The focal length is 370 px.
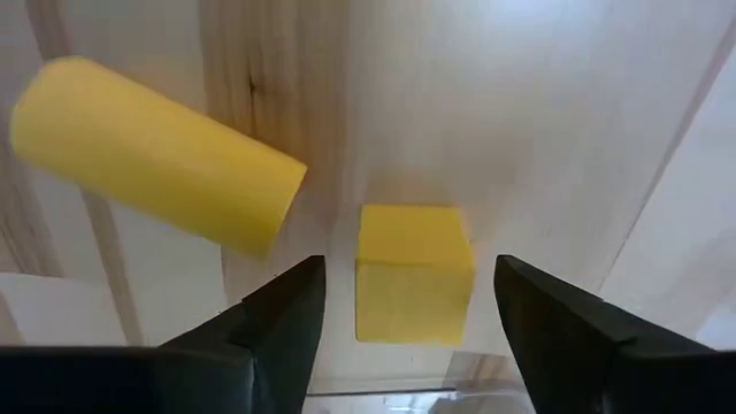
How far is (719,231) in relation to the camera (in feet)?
0.384

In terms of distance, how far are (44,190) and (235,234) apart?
8.0cm

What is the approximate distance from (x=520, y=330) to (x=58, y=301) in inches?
6.73

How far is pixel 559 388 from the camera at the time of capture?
7.3 centimetres

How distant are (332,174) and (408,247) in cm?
3.3

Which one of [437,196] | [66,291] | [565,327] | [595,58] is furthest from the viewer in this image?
[66,291]

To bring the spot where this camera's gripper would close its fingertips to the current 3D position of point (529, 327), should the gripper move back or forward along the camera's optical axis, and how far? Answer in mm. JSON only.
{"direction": "back", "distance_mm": 26}

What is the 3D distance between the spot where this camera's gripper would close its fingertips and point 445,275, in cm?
1.7

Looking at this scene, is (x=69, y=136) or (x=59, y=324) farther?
(x=59, y=324)

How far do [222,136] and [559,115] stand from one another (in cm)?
8.9

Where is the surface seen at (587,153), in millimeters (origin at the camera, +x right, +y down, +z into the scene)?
(61, -16, 106)

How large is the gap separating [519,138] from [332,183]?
0.183ft

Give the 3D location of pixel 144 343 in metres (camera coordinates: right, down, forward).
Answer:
(-0.097, 0.057, 0.157)

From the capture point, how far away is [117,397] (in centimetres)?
3.7

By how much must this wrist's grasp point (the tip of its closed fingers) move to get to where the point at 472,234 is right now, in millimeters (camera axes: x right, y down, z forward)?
(22, -10, 13)

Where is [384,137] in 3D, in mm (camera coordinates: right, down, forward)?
(4, -21, 107)

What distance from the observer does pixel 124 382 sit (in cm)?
3.6

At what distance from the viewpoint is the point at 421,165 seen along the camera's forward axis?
0.363ft

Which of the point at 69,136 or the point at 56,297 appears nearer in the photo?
the point at 69,136

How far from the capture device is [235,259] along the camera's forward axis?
132 mm

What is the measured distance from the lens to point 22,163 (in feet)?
0.383

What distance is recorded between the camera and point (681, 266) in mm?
124

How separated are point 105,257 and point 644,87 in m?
0.179

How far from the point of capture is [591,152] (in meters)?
0.106

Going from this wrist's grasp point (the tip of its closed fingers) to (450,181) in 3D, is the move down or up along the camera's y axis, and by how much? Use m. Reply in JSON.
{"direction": "up", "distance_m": 0.027}

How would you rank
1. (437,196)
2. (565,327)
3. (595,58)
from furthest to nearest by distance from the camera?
1. (437,196)
2. (595,58)
3. (565,327)

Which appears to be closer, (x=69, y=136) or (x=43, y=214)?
(x=69, y=136)
